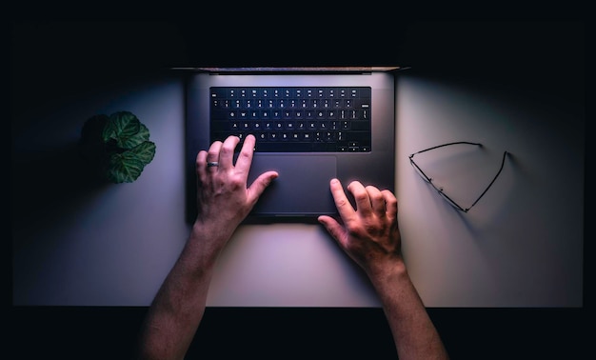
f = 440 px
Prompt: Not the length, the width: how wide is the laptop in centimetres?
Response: 35.7 cm

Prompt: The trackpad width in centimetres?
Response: 13.7 cm

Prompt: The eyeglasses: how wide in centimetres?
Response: 14.8 cm

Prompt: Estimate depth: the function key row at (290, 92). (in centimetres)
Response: 74.8 cm

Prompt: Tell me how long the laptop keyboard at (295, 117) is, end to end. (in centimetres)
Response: 27.4 cm

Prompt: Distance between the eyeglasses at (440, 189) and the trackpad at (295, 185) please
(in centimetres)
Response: 25.0 cm

